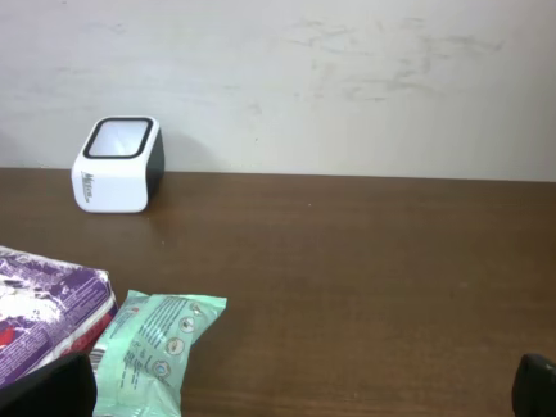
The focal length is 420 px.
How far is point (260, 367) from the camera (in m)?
0.31
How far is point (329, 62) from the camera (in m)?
0.54
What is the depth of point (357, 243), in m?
0.47
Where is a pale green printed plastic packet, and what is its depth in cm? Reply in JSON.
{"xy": [139, 357], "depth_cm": 26.1}
